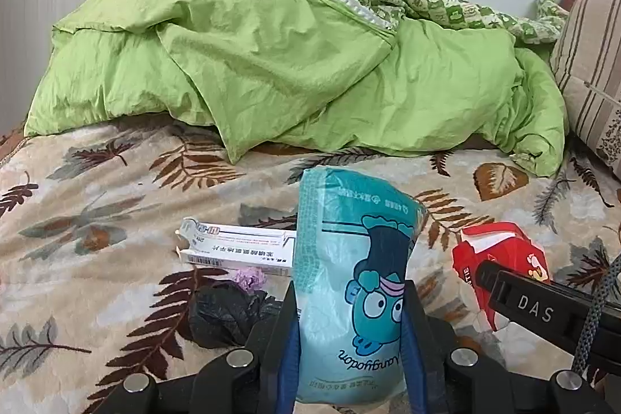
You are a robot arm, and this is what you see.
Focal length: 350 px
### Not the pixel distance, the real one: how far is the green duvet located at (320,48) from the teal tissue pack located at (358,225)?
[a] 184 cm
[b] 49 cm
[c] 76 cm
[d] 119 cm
[b] 49 cm

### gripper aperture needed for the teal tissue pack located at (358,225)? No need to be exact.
3 cm.

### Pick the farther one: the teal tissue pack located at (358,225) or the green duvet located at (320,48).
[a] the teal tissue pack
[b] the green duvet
[b] the green duvet

